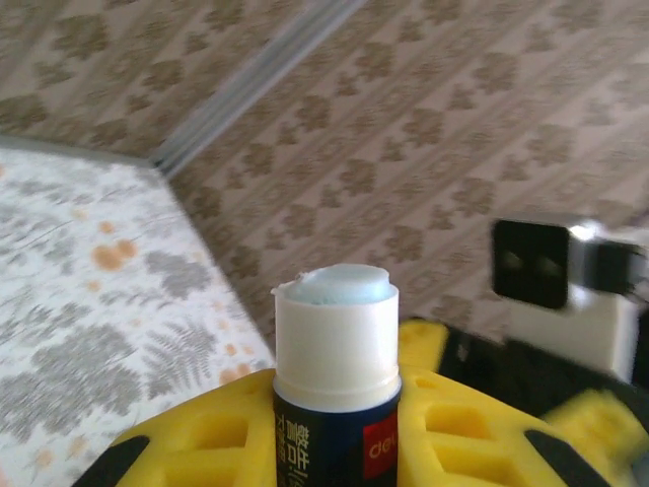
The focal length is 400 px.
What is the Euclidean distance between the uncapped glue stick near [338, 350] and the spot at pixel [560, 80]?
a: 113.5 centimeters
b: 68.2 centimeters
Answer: b
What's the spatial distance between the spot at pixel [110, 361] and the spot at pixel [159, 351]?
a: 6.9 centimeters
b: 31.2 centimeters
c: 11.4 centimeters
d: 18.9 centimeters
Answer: a
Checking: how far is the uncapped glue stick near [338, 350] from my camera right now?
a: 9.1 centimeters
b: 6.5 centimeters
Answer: b
